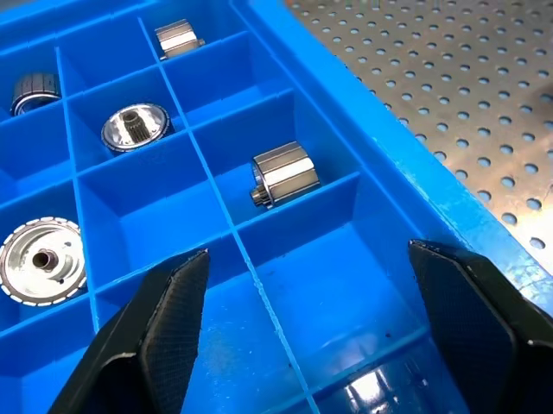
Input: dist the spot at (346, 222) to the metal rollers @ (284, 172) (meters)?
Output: ~0.039 meters
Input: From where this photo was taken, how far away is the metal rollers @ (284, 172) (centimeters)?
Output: ~15.0 centimeters
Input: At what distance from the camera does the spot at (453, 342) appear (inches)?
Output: ~3.1 inches
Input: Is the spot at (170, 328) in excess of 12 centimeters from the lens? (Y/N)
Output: N
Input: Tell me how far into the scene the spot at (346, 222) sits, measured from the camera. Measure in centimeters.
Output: ~16.2 centimeters
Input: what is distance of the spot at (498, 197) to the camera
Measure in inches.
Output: ~6.8 inches
